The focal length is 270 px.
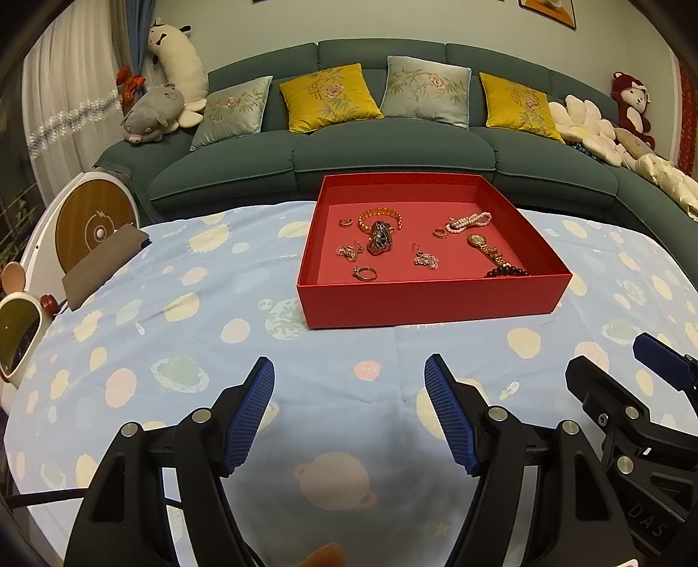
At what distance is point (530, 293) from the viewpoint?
0.20 m

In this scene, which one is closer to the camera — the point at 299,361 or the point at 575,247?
the point at 299,361

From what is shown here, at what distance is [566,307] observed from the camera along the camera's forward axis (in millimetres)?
215

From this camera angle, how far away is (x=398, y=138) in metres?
0.81

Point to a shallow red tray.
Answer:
[432,301]

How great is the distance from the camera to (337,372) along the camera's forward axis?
0.645ft

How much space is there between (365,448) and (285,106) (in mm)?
1428

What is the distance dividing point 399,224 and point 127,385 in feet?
1.19

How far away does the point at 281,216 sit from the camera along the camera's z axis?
1.258 feet

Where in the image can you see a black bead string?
(508,273)

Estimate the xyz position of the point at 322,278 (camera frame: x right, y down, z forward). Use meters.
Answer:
(-0.029, -0.014, 0.272)

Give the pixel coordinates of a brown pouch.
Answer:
(105,266)

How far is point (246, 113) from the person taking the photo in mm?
1005

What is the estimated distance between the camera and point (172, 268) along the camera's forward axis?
1.039 ft

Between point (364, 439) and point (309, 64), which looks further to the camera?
point (309, 64)

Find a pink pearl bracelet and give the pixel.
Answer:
[469, 220]

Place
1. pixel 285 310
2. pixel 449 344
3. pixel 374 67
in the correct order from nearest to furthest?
pixel 449 344
pixel 285 310
pixel 374 67

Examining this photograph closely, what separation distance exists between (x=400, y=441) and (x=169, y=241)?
433 mm

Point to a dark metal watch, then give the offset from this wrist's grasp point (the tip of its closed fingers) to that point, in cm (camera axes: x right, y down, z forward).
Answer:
(381,238), offset (3.4, -9.6, 16.7)

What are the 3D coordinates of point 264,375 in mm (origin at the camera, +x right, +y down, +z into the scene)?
(-36, 34, 105)

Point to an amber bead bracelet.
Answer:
[378,213]

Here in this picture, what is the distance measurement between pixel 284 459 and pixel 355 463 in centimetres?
4.7

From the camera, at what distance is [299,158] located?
2.719ft
